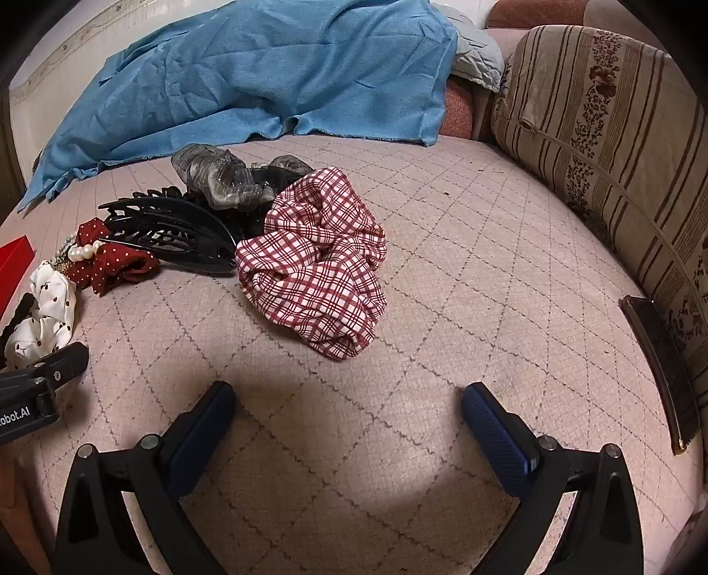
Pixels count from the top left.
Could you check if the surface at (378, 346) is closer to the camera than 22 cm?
yes

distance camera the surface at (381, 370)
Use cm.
Roughly 11.7 cm.

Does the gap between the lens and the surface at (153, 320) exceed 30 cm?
no

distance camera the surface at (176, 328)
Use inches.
4.9 in, roughly.

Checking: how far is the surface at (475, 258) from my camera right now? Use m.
I'd estimate 0.172 m.

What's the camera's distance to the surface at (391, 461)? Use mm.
Looks like 90 mm.

